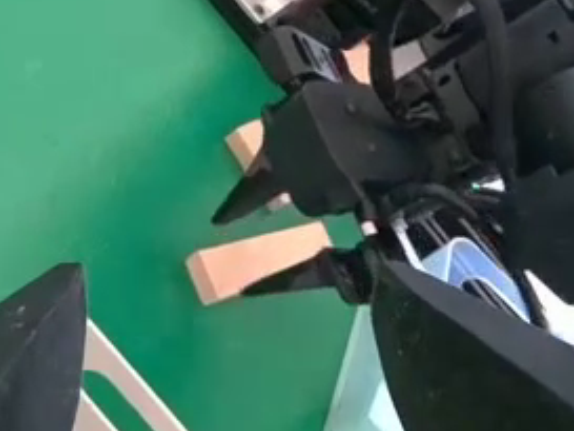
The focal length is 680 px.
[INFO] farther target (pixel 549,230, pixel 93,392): pixel 93,392
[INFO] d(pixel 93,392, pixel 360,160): 16.7 cm
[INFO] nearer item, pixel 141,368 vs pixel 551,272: pixel 551,272
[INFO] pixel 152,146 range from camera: 42.4 cm
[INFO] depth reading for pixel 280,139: 29.3 cm
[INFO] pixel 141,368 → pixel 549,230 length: 20.3 cm
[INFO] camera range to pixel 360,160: 29.0 cm
